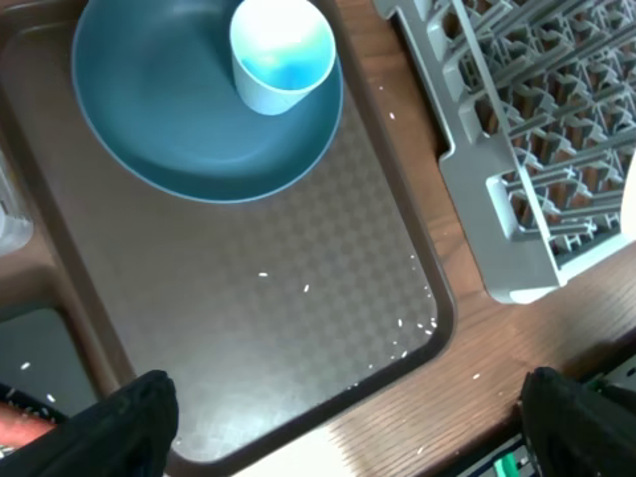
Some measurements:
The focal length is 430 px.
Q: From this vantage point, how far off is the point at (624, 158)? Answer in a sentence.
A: The camera sees the point at (624, 158) at a depth of 49.4 cm.
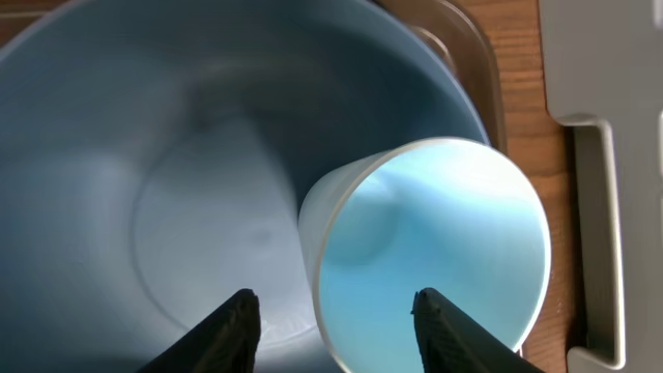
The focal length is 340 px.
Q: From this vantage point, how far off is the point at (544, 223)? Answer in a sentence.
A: The camera sees the point at (544, 223) at a depth of 10.2 cm.
